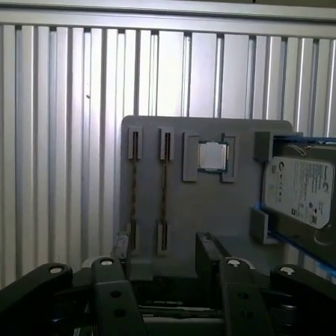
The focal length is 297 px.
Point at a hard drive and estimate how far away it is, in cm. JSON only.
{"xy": [310, 194], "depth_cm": 26.6}
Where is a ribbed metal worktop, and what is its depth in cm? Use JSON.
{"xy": [36, 164], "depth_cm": 35.5}
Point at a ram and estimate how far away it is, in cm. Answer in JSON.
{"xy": [134, 194], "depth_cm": 35.1}
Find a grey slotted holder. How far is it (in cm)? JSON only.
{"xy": [201, 215], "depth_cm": 35.8}
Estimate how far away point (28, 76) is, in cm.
34.6
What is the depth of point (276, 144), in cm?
32.3
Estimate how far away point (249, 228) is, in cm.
36.1
